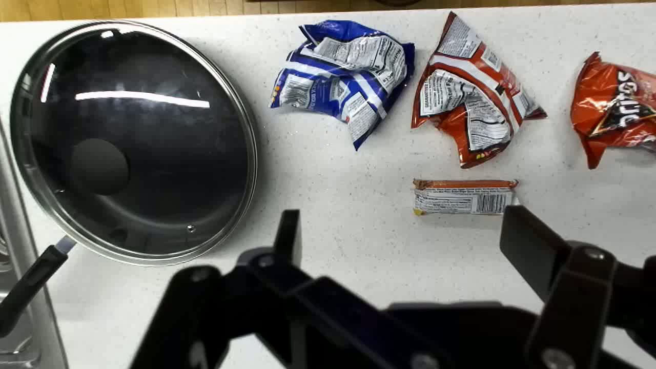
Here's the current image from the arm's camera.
real distance the orange chip bag seen at (x=618, y=110) to the snack bar seen at (x=464, y=198) (cm):
17.6
the snack bar len (cm):
11.8
width (the snack bar) (cm):
4.0
the worktop/the red chip bag seen at (x=474, y=95) farther from lens:
worktop
Euclidean the blue chip bag seen at (x=348, y=72)–the red chip bag seen at (x=474, y=95) (cm):
13.3
